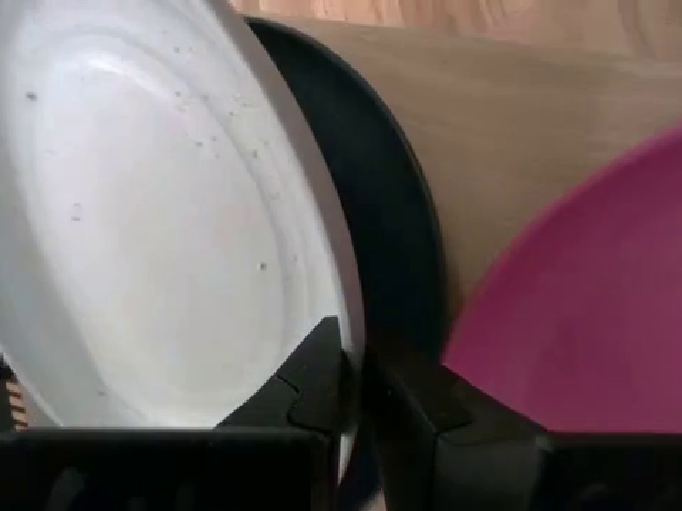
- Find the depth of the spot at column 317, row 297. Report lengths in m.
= 0.104
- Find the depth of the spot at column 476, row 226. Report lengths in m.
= 0.152
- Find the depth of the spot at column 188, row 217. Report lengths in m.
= 0.124
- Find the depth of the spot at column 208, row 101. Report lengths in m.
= 0.105
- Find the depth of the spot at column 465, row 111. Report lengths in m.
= 0.154
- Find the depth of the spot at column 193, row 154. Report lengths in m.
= 0.115
